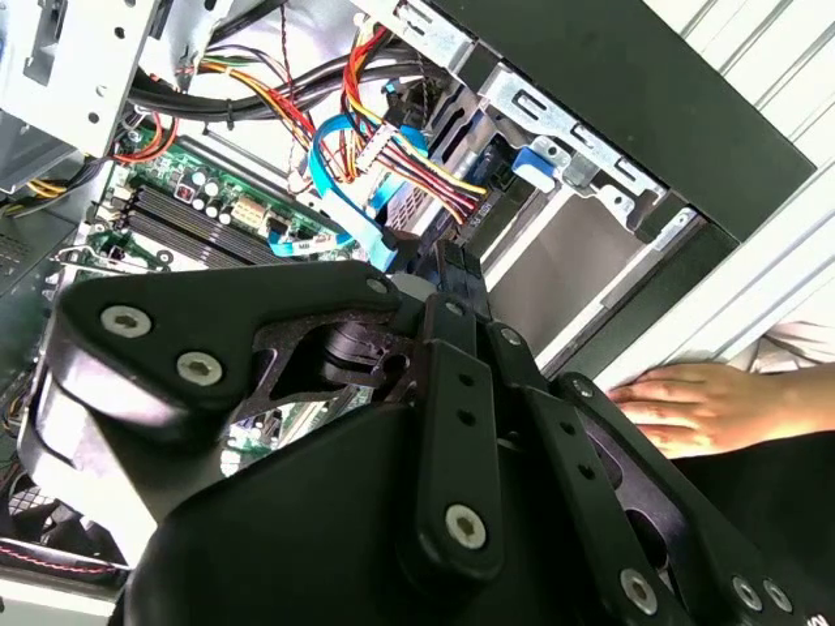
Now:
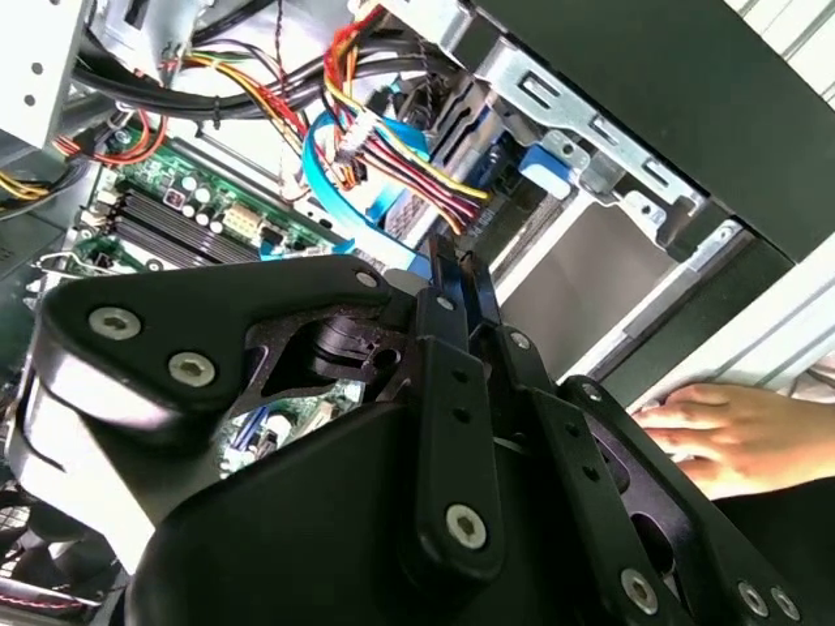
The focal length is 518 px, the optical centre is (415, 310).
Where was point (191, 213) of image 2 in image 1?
[200, 206]
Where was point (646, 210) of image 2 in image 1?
[618, 200]
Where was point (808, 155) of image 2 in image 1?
[747, 155]
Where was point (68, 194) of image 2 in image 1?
[81, 191]
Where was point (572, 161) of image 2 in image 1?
[556, 160]
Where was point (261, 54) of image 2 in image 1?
[267, 58]
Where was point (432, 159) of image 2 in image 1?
[431, 155]
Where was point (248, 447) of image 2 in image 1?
[255, 424]
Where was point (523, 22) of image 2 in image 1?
[517, 51]
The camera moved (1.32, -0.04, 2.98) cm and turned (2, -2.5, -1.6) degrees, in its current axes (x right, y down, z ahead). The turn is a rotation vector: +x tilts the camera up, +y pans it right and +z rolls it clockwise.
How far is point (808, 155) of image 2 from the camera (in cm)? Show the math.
Match in image 1: (747, 155)
Lens distortion: small
Corrected for the turn = (747, 155) rotated by (-2, 2.5, 1.6) degrees = (780, 180)
Parallax in x = 780 − 808 = -28 px
Pixels from centre = 780 − 415 = 365 px
Depth = (focal length × move right − pixels from centre × move ahead) / parallax = (518 × 1.32 − 365 × 2.98) / (-28) = (683.76 − 1087.7) / (-28) = -403.94 / (-28) = 14.4 cm
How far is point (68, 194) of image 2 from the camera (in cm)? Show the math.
Match in image 1: (81, 191)
Lens distortion: small
Corrected for the turn = (81, 191) rotated by (-2, 2.5, 1.6) degrees = (118, 204)
Parallax in x = 118 − 68 = 50 px
Pixels from centre = 118 − 415 = -297 px
Depth = (focal length × move right − pixels from centre × move ahead) / parallax = (518 × 1.32 − (-297) × 2.98) / 50 = (683.76 − (-885.06)) / 50 = 1568.82 / 50 = 31.4 cm
